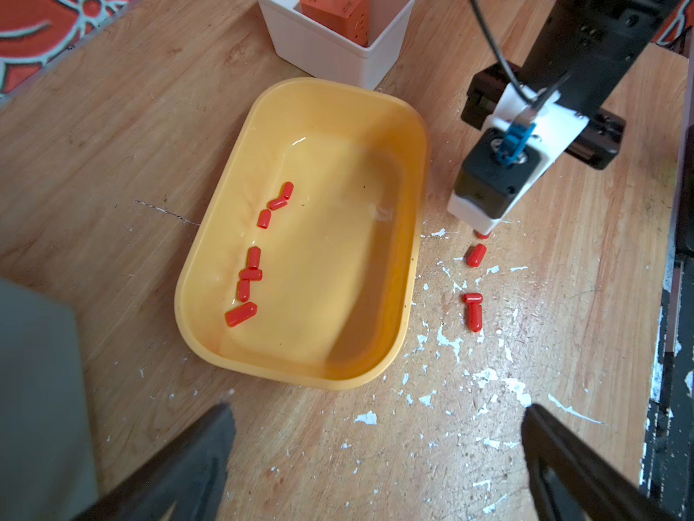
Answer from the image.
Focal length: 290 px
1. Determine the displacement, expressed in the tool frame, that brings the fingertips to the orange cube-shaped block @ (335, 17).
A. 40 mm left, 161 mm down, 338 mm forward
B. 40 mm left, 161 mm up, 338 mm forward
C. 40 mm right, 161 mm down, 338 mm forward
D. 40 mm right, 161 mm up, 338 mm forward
B.
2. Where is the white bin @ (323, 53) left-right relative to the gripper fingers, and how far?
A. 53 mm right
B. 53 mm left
B.
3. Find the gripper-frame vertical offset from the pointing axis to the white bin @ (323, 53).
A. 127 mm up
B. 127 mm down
A.
